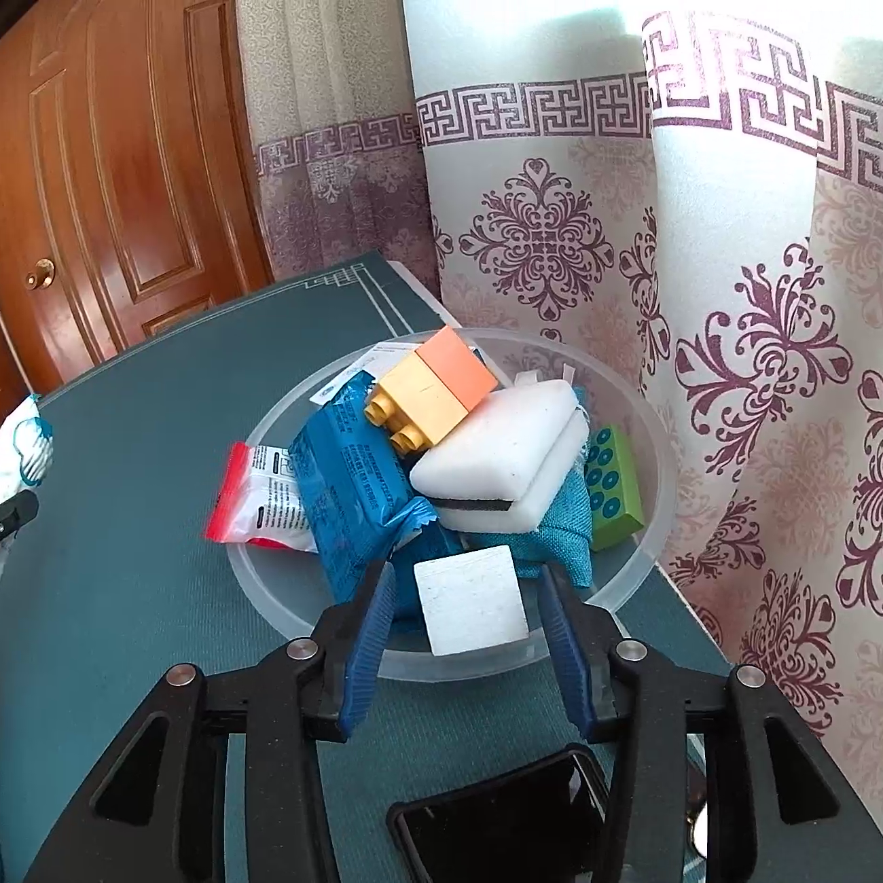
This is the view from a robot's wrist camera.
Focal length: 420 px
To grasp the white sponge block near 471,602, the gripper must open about 2.9 cm.
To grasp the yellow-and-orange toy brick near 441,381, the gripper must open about 3.1 cm.
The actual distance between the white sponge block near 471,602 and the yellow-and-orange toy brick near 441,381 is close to 8.0 cm.
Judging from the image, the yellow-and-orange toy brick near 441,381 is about 4.4 cm long.
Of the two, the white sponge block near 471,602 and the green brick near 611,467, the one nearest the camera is the white sponge block.
